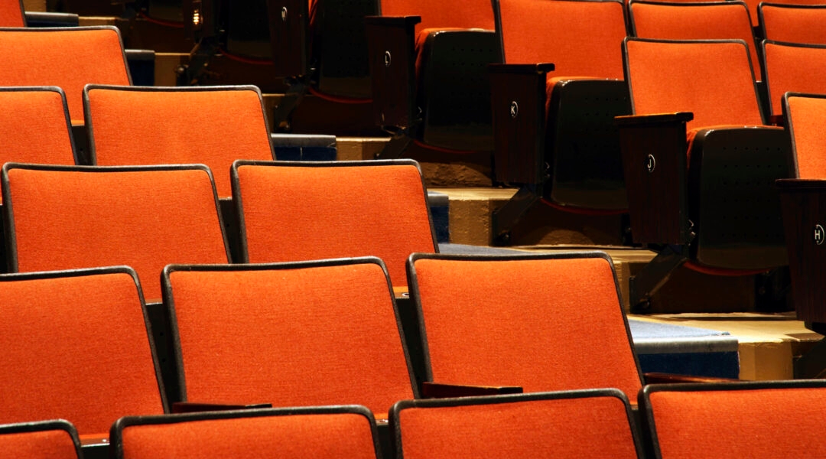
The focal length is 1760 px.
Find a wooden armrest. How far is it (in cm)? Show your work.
Pixel: (213, 407)
Edge pixels: (172, 408), (271, 405)
Size in the image = √((271 - 172)² + (408 - 405)²) = 99 px
True size ≈ 20.4 cm
Depth = focal length × true size / size in the image = 1760 × 20.4 / 99 = 362.7 cm
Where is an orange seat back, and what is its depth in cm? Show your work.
Pixel: (287, 334)
Edge pixels: (173, 322), (401, 346)
Size in the image = √((401 - 173)² + (346 - 322)²) = 229 px
True size ≈ 50.7 cm
Depth = focal length × true size / size in the image = 1760 × 50.7 / 229 = 389.7 cm
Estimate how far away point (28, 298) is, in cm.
373.5
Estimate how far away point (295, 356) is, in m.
3.888
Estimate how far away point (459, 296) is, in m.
4.001
